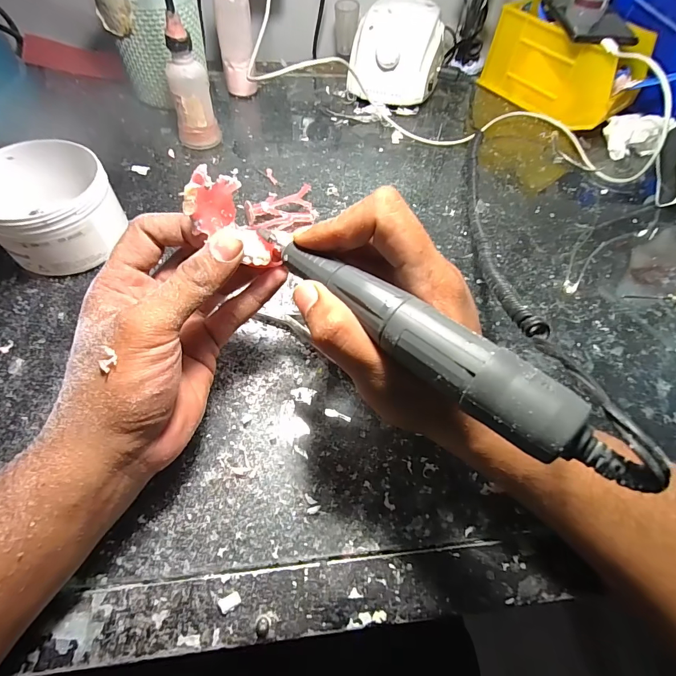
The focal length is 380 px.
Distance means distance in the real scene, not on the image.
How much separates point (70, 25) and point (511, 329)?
2.252 ft

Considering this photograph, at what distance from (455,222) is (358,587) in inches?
12.57

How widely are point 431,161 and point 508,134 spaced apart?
0.401 feet

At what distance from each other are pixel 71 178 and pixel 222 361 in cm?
21.6

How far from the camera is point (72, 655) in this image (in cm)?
19.0

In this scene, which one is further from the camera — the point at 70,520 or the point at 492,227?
the point at 492,227

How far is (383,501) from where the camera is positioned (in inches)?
9.19

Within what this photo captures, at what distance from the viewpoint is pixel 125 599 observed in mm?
203

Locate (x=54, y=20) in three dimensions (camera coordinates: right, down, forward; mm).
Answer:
(-375, -420, 499)

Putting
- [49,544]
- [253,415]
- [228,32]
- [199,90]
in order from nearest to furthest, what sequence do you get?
[49,544], [253,415], [199,90], [228,32]

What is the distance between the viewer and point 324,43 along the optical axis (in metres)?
0.541

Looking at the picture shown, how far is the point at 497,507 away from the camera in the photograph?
240 millimetres

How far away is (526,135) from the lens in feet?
1.555

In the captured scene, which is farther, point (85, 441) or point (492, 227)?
point (492, 227)

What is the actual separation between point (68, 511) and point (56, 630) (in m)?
0.081

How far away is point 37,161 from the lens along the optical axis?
31.1 cm

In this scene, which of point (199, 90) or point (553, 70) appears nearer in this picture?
point (199, 90)

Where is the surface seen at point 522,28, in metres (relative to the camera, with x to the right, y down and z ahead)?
(0.220, -0.369, 0.452)

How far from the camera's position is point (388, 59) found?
445 mm

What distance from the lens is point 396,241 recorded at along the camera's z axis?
0.159 meters

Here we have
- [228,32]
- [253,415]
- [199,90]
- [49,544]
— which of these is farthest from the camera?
[228,32]

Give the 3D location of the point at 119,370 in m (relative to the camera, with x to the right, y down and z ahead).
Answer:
(-0.097, 0.015, 0.169)

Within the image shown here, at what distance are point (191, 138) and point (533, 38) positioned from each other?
0.416 m
